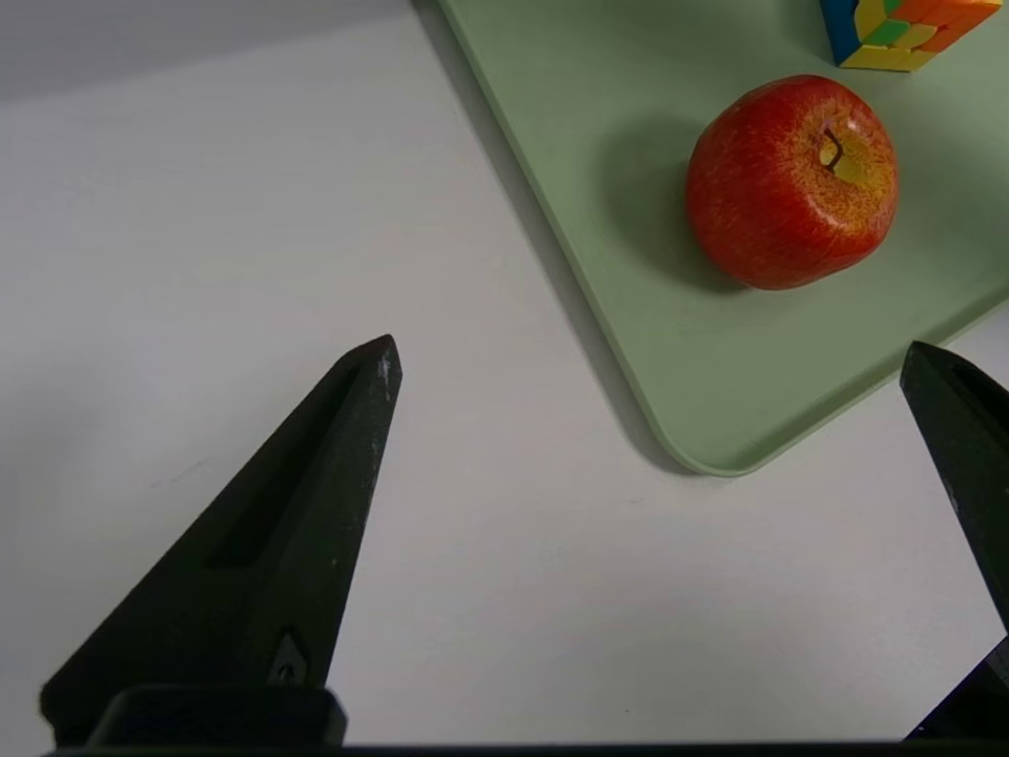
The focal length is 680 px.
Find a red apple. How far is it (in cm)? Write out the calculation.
Pixel: (793, 178)
Opposite edges: (691, 222), (890, 142)
Apparent span = √((890 − 691)² + (222 − 142)²) = 214 px
True span ≈ 8.0 cm
Distance = focal length × true span ÷ apparent span = 680 × 8.0 ÷ 214 = 25.4 cm
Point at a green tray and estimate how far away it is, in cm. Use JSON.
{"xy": [728, 401], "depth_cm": 28.7}
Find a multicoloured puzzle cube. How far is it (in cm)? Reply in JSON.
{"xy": [908, 31], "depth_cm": 32.4}
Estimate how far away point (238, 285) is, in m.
0.227
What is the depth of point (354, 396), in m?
0.102
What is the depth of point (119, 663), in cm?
6.4
